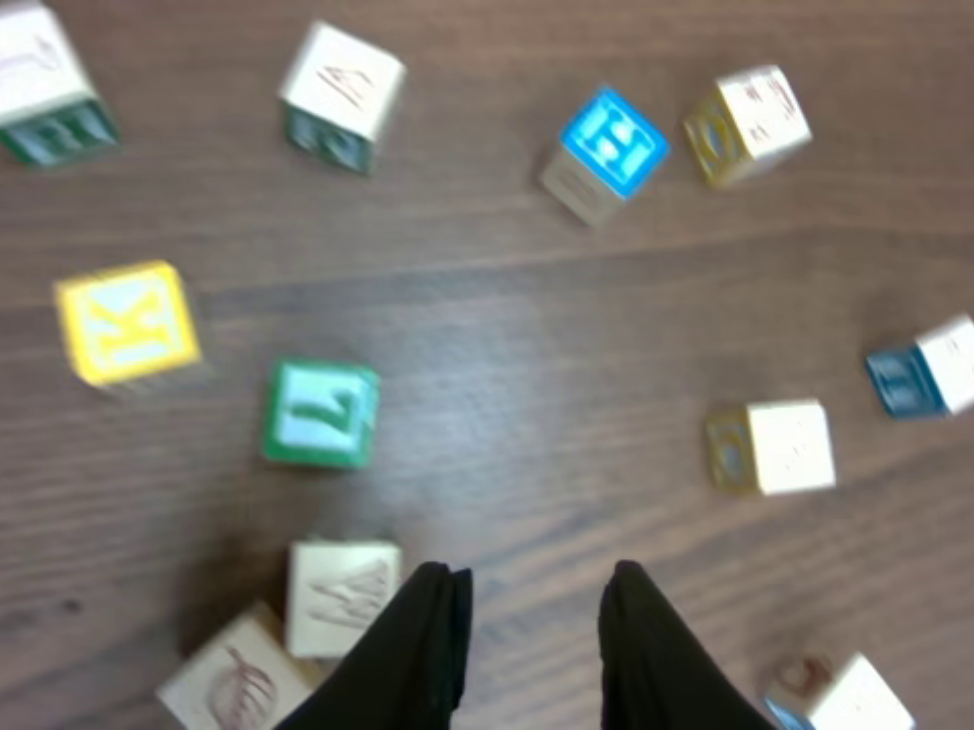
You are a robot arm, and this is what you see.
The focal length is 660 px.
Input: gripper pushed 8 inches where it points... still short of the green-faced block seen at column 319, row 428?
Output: No
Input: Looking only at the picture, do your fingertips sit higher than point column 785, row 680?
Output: Yes
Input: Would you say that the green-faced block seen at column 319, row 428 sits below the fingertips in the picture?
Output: No
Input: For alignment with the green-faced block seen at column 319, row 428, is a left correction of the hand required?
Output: Yes
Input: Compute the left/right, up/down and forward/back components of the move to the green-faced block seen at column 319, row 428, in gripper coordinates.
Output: 2.2 inches to the left, then 1.1 inches down, then 3.7 inches forward
